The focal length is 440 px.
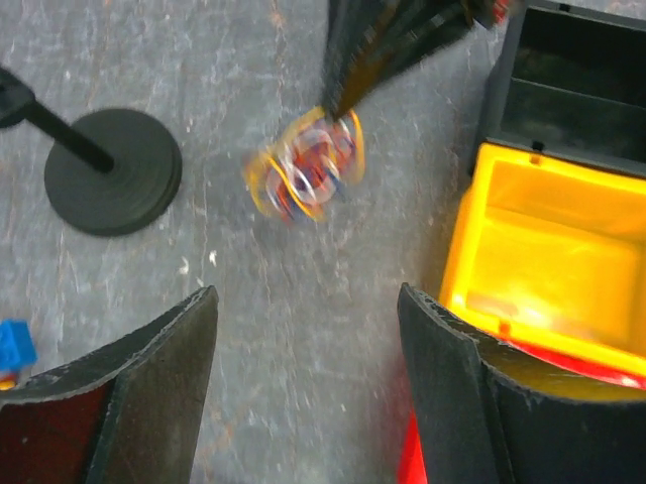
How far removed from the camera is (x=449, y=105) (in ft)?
1.246

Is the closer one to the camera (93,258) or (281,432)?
(281,432)

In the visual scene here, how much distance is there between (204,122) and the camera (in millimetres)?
381

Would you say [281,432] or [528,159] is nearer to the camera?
[528,159]

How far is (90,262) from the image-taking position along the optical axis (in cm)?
35.4

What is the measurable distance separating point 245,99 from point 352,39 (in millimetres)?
222

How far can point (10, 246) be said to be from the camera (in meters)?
0.359

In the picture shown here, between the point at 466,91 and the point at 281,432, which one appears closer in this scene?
the point at 281,432

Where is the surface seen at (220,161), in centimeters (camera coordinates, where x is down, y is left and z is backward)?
(-6.9, 8.8, -37.2)

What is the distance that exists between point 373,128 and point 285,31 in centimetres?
12.8

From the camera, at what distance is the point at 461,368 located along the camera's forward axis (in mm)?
90

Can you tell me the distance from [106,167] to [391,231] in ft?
0.776

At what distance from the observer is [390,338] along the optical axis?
0.335m

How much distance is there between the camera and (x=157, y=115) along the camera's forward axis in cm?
38.4

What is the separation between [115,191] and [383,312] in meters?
0.236

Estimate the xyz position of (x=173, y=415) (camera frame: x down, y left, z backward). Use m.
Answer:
(0.041, 0.035, -0.101)

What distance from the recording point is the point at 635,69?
33.8 centimetres
